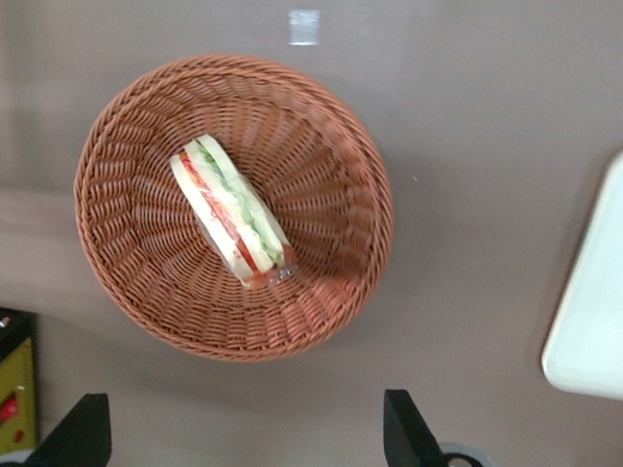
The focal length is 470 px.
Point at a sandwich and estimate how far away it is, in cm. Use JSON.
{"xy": [234, 227], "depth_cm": 37.6}
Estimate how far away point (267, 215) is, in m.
0.383
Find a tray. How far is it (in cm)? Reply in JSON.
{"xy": [611, 293], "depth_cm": 47.1}
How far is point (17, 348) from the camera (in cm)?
51.3
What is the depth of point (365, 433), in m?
0.556
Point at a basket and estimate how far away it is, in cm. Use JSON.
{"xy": [131, 281], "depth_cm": 47.6}
